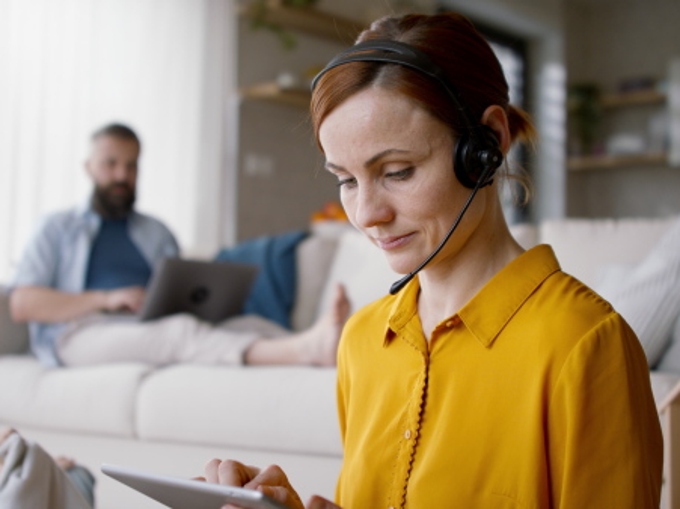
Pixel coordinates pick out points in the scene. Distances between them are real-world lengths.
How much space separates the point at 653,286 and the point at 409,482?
1.13m

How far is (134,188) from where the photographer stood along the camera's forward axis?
2.97 m

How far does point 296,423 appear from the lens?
1.92 metres

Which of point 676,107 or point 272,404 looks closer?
point 272,404

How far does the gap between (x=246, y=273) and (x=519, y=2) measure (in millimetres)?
4505

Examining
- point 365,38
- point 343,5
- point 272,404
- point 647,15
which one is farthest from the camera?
point 647,15

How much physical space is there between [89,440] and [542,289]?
1.79m

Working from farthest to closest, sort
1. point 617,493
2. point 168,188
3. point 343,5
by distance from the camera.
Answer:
point 343,5
point 168,188
point 617,493

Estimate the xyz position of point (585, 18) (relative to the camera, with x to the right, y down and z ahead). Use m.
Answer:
(2.01, -1.93, 6.93)

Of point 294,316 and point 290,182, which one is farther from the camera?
point 290,182

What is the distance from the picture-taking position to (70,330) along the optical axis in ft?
8.64

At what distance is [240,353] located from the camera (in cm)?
235

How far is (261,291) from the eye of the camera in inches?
116

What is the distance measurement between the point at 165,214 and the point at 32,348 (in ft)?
5.17

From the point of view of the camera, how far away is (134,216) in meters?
3.02

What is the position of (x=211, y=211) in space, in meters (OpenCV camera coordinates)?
(-0.68, -0.23, 4.50)

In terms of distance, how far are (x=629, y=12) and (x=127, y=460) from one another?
581 cm

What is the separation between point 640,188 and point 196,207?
368 cm

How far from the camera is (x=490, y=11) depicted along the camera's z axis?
6.15 metres

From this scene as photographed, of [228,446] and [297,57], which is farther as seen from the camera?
[297,57]

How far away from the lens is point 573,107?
6550 millimetres

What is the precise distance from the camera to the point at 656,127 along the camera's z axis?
6.32 m

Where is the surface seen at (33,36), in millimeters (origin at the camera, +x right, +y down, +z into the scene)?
(-1313, -935, 3670)
